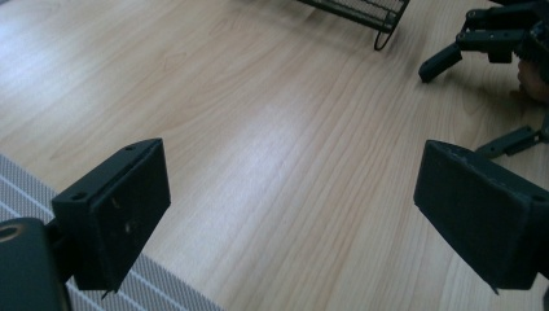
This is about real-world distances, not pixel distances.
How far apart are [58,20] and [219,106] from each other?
8.68 inches

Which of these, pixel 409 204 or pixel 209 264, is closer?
pixel 209 264

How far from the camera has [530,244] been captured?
0.060 metres

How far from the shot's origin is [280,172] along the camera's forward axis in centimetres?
22.6

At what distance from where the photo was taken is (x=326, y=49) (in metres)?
0.311

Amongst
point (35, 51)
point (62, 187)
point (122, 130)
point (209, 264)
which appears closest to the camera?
point (209, 264)

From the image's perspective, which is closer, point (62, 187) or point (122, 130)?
point (62, 187)

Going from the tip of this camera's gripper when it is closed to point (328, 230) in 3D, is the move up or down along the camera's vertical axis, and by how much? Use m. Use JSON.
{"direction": "down", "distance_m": 0.048}

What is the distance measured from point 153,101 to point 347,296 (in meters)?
0.224

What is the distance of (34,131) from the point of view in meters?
0.231

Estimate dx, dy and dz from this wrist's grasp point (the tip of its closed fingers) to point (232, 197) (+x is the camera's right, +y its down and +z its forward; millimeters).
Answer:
(-42, 26, 100)

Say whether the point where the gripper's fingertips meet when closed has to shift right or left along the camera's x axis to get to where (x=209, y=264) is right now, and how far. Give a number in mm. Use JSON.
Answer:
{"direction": "left", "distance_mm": 54}

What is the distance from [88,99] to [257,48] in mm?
171

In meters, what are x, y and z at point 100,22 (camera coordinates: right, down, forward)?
(-0.192, -0.147, 0.309)

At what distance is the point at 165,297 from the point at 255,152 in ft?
0.400

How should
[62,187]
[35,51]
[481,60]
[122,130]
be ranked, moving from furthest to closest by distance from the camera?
[481,60] > [35,51] > [122,130] > [62,187]

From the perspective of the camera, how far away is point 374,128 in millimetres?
257

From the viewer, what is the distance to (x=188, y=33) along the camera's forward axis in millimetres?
309

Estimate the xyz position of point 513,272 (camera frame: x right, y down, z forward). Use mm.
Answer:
(54, 27, 63)

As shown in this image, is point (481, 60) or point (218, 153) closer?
point (218, 153)

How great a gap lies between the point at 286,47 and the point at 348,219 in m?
0.198

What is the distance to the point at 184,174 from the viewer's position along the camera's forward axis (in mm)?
220

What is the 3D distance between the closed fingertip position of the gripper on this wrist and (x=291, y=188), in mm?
110

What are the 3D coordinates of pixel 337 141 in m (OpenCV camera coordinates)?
(0.056, -0.011, 0.247)

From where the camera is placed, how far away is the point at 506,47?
24.3cm

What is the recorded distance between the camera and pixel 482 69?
0.311m

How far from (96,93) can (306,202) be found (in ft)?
0.702
